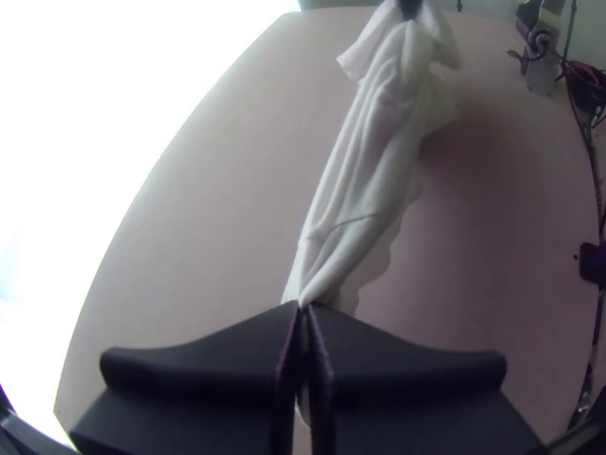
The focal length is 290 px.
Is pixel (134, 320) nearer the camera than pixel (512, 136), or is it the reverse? pixel (512, 136)
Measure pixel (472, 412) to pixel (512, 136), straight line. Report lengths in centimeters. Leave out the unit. 42.3
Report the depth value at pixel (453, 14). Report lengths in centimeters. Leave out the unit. 49.3
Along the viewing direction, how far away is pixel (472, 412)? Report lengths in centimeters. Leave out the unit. 3.4
